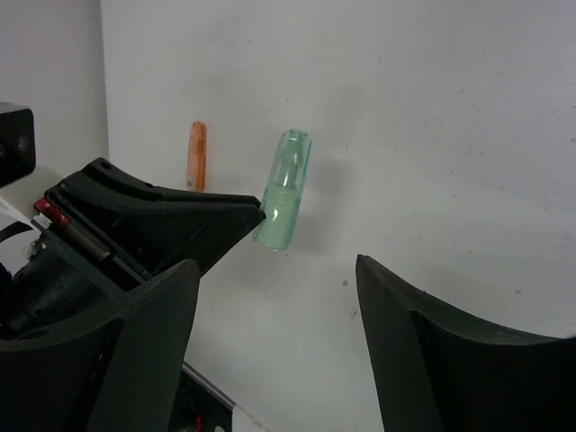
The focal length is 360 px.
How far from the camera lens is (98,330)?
75 millimetres

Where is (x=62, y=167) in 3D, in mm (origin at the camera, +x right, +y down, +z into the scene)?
(-403, -90, 624)

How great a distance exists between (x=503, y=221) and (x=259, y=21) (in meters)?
0.276

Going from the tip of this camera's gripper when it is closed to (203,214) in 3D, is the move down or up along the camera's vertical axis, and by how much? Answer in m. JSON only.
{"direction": "up", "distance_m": 0.022}

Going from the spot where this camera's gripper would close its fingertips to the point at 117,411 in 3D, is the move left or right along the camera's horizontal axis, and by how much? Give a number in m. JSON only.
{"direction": "left", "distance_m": 0.034}

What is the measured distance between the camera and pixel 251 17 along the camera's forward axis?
342 mm

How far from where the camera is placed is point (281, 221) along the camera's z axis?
0.240 metres

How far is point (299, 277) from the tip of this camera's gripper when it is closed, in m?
0.194

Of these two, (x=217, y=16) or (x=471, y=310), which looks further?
(x=217, y=16)

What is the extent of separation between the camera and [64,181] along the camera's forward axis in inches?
8.04

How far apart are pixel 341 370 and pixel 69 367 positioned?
0.289 metres

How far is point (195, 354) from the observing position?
50.1 centimetres

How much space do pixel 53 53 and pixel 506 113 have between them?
0.689 metres

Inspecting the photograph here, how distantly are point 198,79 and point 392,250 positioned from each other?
11.92 inches

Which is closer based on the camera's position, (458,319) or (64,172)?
(458,319)

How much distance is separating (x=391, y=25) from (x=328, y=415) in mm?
335

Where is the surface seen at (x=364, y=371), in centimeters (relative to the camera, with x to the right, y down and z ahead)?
(6.3, 12.9, 29.9)

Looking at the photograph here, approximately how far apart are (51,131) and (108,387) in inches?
26.51

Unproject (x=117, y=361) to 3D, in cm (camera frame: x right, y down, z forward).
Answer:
(-3.9, 3.2, 8.0)

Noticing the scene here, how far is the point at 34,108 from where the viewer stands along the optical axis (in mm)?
586

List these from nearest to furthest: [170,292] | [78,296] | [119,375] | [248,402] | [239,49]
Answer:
[119,375] < [170,292] < [78,296] < [239,49] < [248,402]

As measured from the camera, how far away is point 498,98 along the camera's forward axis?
8.15 inches

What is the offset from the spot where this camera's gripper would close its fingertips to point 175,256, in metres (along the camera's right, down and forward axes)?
(-0.067, 0.004, 0.076)

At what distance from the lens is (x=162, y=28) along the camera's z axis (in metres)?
0.460

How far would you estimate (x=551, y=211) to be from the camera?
19.6cm

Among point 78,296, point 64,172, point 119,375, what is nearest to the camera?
point 119,375

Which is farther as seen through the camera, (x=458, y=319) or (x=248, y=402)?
(x=248, y=402)
